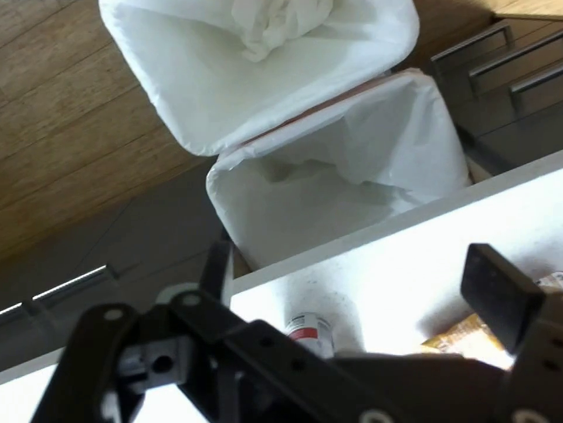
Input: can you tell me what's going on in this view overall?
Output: a black gripper is over a white counter, with a small red and white container and a shiny orange-gold packet near it. beyond the counter edge are two open bins with white liners, and the farther one has something white and crumpled in it. there are dark drawers with silver handles on both sides and a brown floor with plank lines.
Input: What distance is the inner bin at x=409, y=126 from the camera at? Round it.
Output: roughly 65 cm
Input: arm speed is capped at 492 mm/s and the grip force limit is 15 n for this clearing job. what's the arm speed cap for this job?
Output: the arm speed is capped at 492 mm/s.
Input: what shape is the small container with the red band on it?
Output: round, like a cylinder
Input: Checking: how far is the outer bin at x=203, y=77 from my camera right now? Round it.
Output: roughly 78 cm
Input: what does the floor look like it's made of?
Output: wood planks
